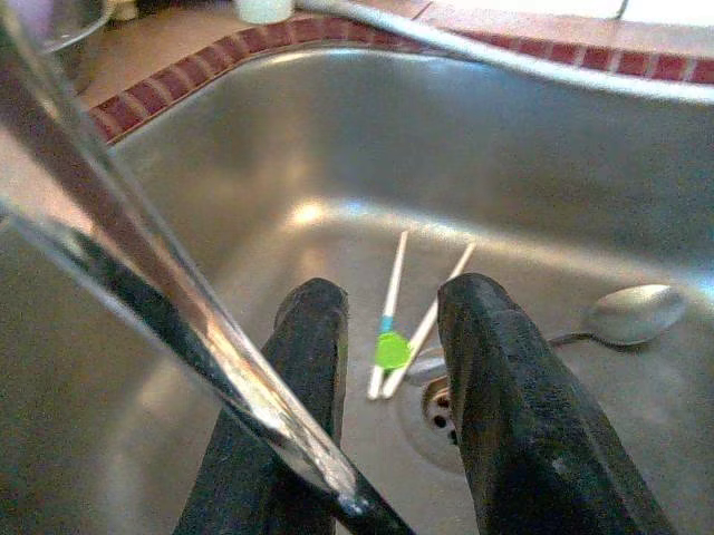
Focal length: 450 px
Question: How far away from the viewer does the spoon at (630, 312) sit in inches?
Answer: 12.3

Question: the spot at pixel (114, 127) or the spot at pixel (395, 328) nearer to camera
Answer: spot at pixel (114, 127)

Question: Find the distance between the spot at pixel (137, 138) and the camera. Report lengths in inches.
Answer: 9.0

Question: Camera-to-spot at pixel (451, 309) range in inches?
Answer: 3.5

